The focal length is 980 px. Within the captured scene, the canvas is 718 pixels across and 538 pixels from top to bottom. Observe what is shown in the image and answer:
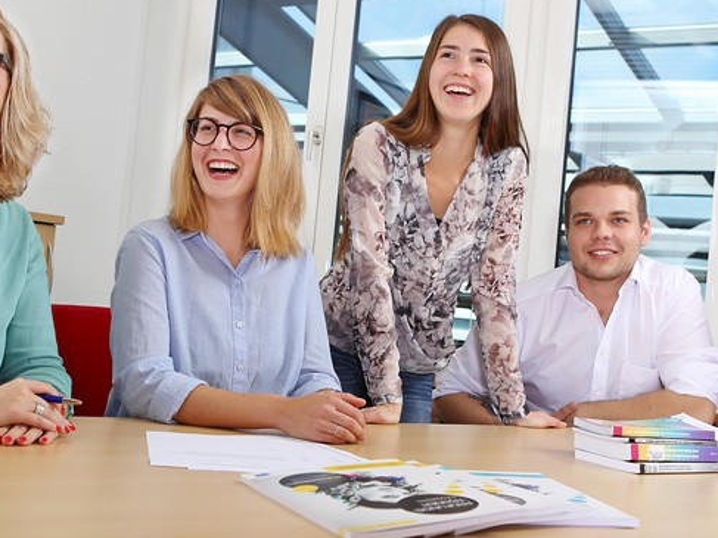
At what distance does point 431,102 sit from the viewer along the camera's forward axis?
2.45 m

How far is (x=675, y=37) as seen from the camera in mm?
3516

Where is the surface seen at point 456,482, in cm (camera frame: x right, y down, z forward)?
(11, 24, 113)

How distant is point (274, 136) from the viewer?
6.46 feet

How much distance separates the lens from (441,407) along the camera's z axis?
8.07 ft

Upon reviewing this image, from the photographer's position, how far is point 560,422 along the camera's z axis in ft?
7.18

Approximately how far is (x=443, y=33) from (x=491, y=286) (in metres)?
0.66

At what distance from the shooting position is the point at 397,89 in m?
4.05

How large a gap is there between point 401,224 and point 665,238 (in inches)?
57.7

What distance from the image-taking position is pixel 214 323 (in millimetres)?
1858

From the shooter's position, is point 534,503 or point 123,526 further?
point 534,503

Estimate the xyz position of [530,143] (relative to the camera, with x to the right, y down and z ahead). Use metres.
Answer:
(0.65, -0.47, 3.69)

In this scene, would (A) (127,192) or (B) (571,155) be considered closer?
(B) (571,155)

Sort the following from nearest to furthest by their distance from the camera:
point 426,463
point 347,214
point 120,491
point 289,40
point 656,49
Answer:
point 120,491 → point 426,463 → point 347,214 → point 656,49 → point 289,40

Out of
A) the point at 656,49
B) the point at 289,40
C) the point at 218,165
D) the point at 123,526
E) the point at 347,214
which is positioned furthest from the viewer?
the point at 289,40

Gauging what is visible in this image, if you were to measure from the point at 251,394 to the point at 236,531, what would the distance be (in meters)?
0.76

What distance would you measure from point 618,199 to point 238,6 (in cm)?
245

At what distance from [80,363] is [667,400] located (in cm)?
137

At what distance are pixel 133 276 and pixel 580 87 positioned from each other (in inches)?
93.1

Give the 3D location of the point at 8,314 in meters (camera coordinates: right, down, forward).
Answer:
(-0.59, 0.08, 1.65)

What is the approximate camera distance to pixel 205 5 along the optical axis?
4458 millimetres

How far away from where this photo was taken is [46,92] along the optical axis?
3904 millimetres

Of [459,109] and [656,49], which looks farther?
[656,49]
